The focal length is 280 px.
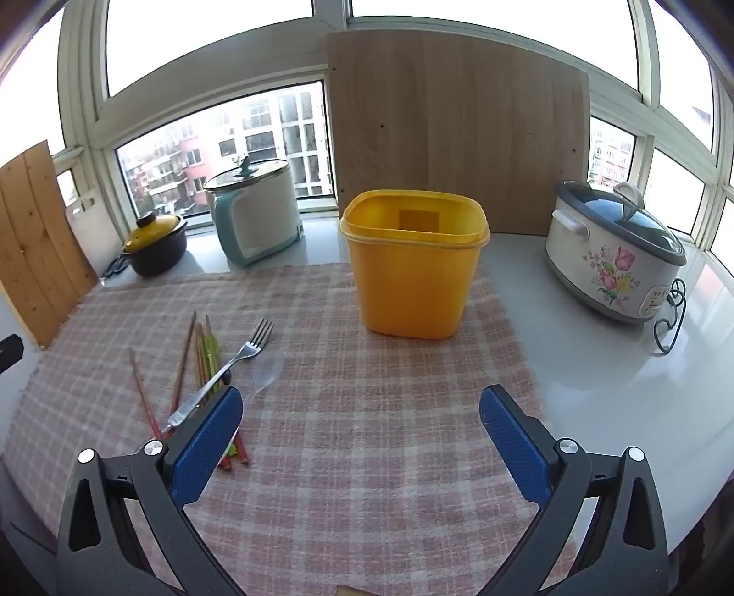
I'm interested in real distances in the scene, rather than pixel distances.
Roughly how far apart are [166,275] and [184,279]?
76 mm

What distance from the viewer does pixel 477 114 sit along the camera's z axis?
1.311 feet

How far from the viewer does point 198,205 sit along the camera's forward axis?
644 millimetres

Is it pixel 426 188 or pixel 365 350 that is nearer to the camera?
pixel 365 350

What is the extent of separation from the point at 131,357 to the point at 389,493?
1.311ft

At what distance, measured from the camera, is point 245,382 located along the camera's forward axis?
29.4cm

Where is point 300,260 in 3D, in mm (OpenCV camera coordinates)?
(-108, -78, 479)

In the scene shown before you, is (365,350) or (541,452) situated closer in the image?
(541,452)

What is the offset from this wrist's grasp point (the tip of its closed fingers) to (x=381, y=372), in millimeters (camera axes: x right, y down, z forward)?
(20, 36, 167)

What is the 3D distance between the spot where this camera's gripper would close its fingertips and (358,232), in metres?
0.153

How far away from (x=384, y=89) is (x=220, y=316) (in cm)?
46.9

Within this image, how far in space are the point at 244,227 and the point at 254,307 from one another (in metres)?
0.142

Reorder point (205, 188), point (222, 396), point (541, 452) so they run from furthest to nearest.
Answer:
point (205, 188) > point (222, 396) > point (541, 452)

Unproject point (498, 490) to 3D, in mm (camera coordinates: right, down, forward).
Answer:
(118, 160, 185)

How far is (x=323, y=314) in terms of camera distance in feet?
1.215

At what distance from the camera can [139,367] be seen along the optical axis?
305 millimetres

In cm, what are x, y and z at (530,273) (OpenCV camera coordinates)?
(28.6, -5.3, 41.7)

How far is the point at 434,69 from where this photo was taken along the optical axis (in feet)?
1.179

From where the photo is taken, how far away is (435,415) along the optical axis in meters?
0.252

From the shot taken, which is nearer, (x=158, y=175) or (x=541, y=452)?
(x=541, y=452)

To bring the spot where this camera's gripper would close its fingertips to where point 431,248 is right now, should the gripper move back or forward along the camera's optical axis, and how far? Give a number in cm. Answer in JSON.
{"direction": "forward", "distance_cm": 9.9}

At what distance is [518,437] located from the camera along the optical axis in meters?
0.073

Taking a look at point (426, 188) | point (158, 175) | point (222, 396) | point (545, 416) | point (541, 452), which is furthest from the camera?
point (158, 175)

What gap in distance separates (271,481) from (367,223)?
291 mm

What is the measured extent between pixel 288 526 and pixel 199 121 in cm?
77.9

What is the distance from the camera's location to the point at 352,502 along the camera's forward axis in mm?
194

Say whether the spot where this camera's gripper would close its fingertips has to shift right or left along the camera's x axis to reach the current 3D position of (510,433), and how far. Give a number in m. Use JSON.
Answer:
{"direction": "right", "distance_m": 0.049}
